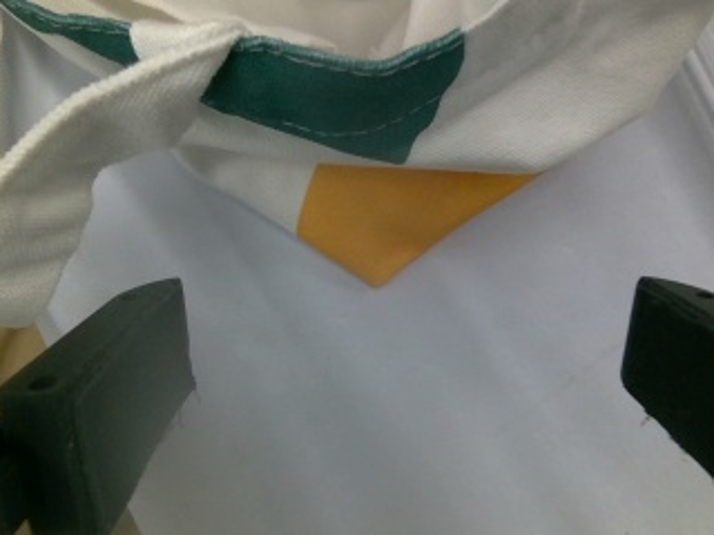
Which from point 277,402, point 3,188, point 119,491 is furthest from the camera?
point 277,402

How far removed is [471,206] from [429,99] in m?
0.069

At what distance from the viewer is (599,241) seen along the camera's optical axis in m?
0.179

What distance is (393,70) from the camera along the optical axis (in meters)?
0.084

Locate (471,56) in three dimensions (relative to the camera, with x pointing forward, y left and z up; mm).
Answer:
(91, -22, 40)

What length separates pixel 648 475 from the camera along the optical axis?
17.7 centimetres

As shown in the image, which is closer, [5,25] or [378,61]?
[378,61]

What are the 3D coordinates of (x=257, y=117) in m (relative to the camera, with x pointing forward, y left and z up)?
(0.106, 0.022, 0.033)

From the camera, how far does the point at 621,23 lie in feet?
0.383

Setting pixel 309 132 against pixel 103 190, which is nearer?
pixel 309 132

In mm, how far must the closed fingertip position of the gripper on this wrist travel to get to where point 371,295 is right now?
72

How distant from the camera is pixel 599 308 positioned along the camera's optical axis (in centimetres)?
17.9

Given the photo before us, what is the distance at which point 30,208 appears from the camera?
98mm

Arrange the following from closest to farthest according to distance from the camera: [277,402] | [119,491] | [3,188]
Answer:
[119,491], [3,188], [277,402]

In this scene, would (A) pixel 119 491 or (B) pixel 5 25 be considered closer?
(A) pixel 119 491

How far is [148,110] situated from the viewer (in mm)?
90

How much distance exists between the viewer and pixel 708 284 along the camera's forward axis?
177mm

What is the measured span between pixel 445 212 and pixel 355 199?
0.100ft

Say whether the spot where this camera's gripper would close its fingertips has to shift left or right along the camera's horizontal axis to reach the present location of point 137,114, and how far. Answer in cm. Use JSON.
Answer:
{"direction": "left", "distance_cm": 5.0}

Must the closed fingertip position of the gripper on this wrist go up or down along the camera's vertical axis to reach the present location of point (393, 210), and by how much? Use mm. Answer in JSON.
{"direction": "up", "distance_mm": 26}

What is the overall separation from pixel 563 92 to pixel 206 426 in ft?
0.551

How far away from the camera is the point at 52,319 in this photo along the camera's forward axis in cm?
19.3

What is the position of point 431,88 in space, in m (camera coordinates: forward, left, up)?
(0.094, -0.015, 0.035)

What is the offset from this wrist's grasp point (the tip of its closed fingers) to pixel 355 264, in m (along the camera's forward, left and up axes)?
(0.065, 0.010, 0.008)

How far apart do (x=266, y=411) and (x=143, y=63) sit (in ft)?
0.453

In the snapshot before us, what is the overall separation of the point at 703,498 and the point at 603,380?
56mm

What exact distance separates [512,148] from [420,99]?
0.039 meters
